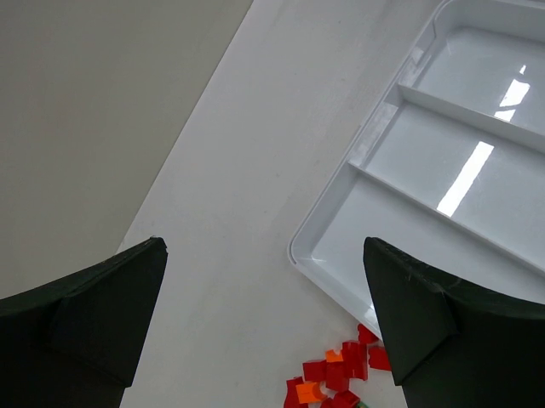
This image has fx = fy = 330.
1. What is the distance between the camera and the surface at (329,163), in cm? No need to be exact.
35 cm
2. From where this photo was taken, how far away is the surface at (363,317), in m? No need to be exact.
0.26 m
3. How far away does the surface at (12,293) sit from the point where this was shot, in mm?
441 mm
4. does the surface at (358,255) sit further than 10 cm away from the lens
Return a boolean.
true
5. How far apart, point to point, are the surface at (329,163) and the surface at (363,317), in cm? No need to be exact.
16 cm
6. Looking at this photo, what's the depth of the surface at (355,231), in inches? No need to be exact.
13 in
